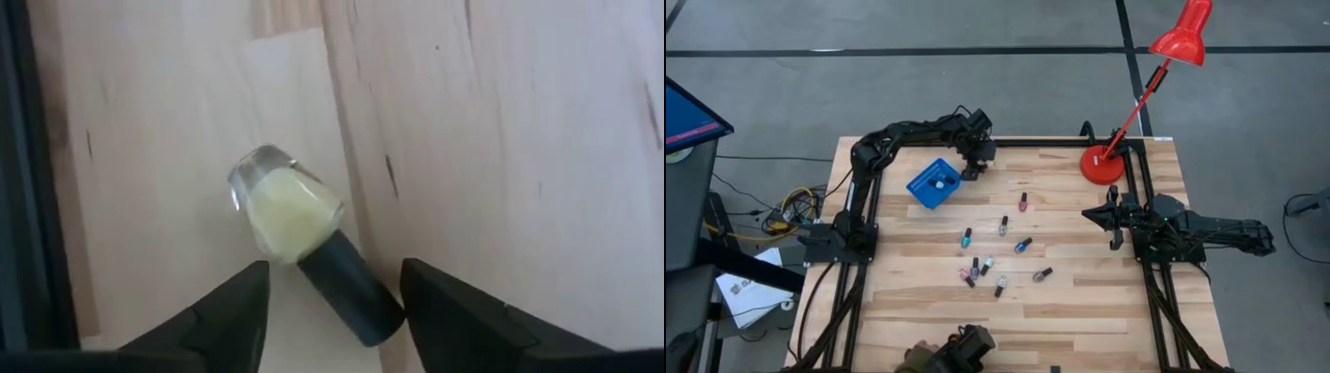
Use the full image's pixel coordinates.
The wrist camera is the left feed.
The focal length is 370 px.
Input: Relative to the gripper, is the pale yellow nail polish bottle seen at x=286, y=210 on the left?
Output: yep
